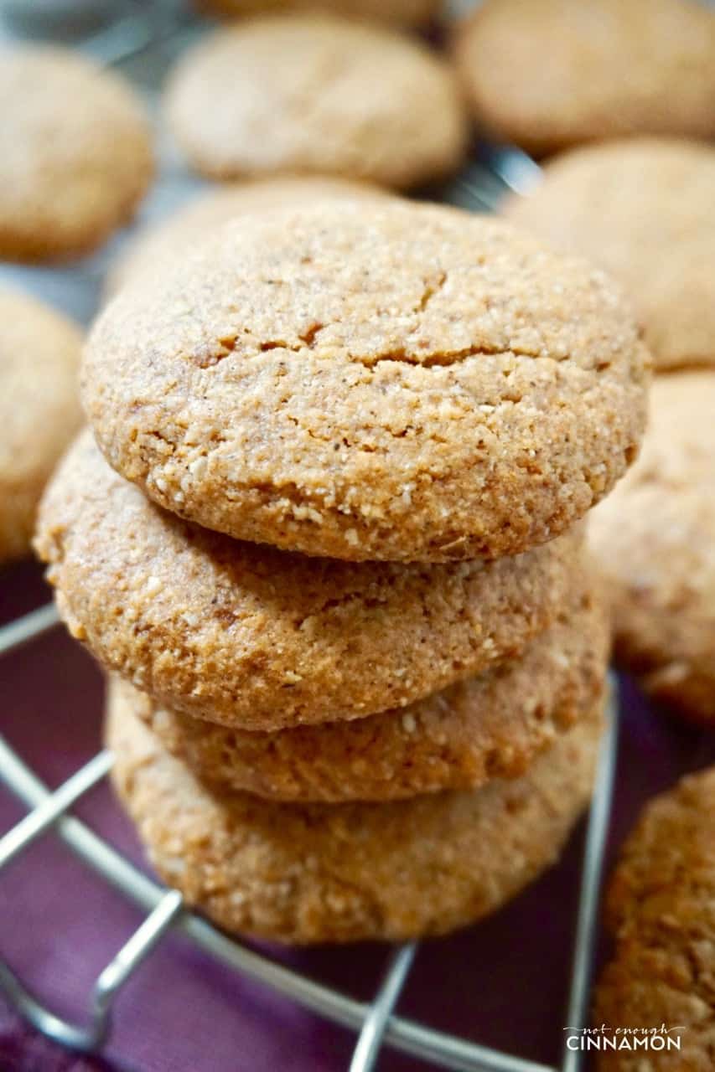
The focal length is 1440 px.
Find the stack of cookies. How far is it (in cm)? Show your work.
Location: (348, 559)
Edge pixels: (326, 939), (370, 205)
Size in pixels = sqrt((370 - 326)^2 + (939 - 205)^2) = 735 px
Actual size ≈ 8.3 cm
Distance = focal length * actual size / size in pixels = 1440 * 8.3 / 735 = 16.3 cm
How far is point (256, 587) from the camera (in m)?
0.160
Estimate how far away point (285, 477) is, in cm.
14.7
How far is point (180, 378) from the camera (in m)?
0.154
